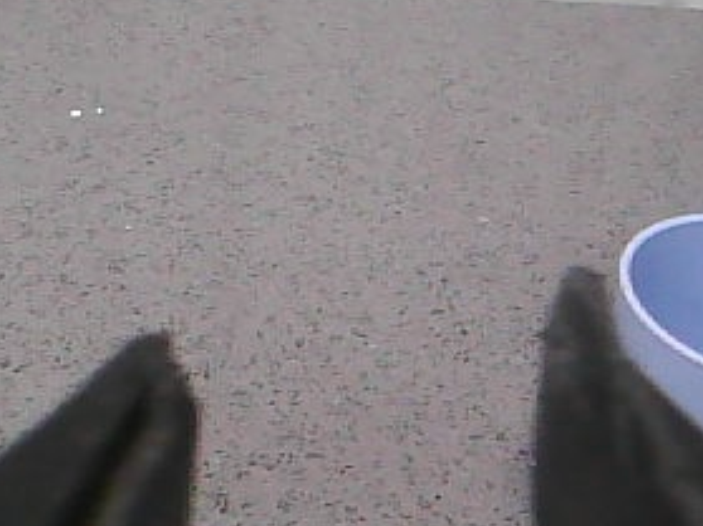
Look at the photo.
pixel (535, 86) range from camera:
0.667 m
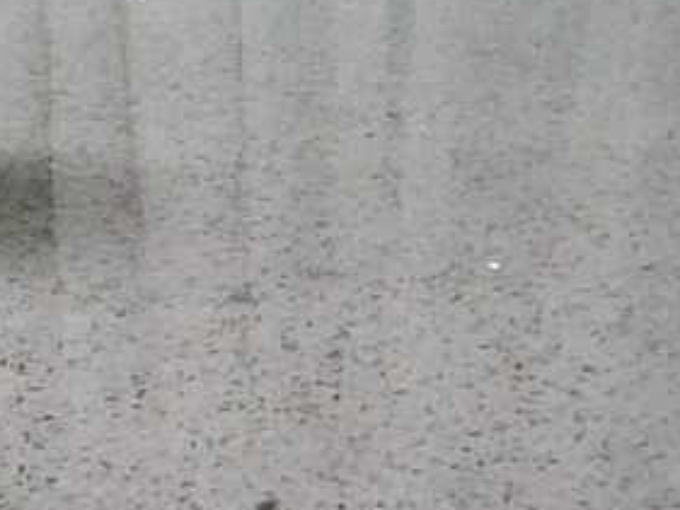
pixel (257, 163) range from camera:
0.382 m
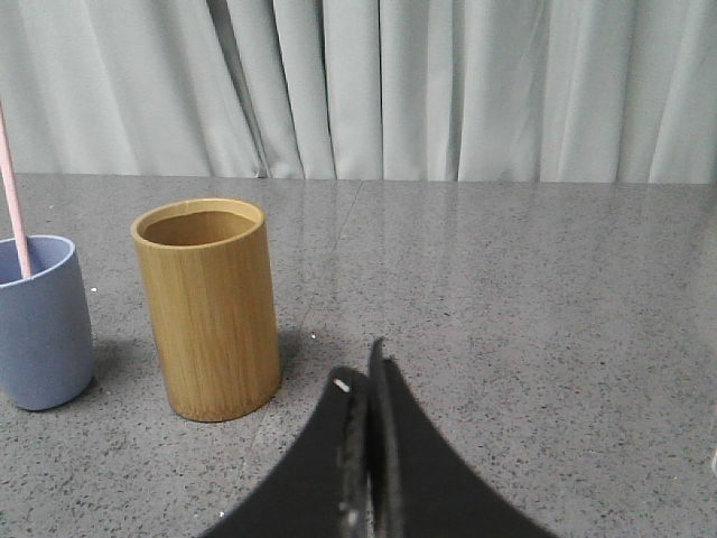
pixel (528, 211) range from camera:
0.686 m
